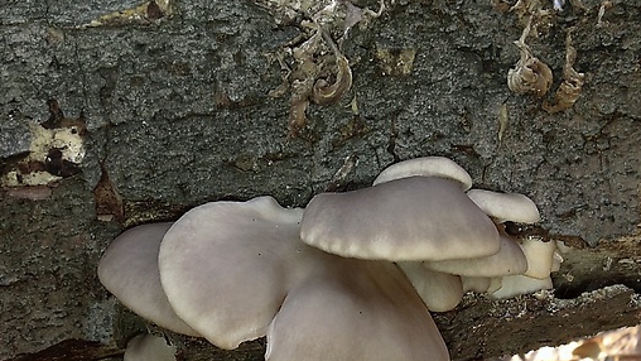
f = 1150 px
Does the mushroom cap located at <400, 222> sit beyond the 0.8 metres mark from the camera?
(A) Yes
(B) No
(B)
